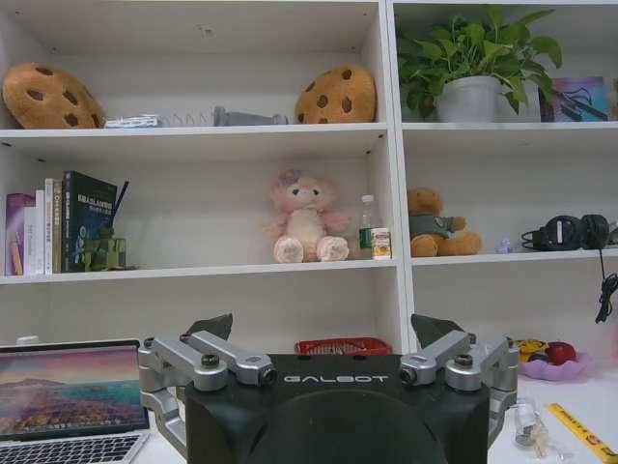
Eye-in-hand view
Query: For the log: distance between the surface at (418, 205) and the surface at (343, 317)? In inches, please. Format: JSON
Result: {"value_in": 15.8}
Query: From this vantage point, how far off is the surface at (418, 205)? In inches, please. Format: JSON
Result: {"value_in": 43.0}
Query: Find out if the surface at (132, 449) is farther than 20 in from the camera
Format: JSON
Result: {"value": true}
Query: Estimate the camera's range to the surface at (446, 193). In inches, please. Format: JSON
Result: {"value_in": 47.7}
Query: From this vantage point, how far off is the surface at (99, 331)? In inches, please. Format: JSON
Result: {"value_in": 42.9}
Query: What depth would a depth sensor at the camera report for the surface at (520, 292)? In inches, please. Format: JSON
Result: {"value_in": 46.9}
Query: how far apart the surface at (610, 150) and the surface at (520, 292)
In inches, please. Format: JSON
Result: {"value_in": 22.0}
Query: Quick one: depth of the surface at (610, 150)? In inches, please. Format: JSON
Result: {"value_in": 48.2}
